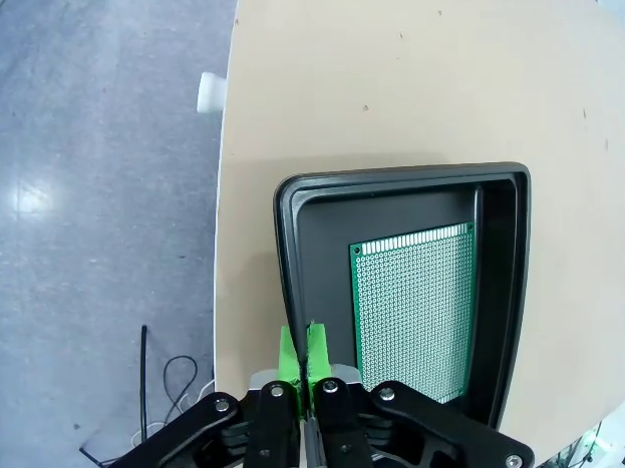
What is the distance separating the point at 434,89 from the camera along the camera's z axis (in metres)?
0.207

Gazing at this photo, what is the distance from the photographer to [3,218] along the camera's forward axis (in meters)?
0.825

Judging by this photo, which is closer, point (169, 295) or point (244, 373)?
point (244, 373)

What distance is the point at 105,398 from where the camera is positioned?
99.7cm

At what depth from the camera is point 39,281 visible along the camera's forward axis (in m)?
0.889

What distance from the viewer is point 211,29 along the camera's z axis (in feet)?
3.126

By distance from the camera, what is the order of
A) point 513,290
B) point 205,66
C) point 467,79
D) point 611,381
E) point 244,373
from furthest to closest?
point 205,66 → point 611,381 → point 467,79 → point 244,373 → point 513,290

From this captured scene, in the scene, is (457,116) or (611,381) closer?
(457,116)

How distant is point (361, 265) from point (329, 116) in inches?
3.20

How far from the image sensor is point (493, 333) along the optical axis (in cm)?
18.5

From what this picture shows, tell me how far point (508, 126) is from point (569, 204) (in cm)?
10.9

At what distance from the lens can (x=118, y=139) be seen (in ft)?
3.017

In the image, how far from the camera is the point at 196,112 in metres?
0.983

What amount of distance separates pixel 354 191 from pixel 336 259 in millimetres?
40

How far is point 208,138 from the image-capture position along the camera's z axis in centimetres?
100.5

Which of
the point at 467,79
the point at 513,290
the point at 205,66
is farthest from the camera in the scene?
the point at 205,66

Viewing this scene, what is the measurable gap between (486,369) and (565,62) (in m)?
0.280

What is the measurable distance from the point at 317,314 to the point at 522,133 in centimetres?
20.7

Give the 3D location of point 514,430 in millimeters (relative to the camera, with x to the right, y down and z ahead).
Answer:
(207, 200, 292)

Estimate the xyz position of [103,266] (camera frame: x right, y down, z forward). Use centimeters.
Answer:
(-62.0, 9.3, 95.4)

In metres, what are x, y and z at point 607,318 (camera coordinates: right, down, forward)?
(0.363, 0.102, 0.331)

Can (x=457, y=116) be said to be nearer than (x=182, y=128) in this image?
Yes

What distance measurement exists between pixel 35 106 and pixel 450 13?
3.704 feet
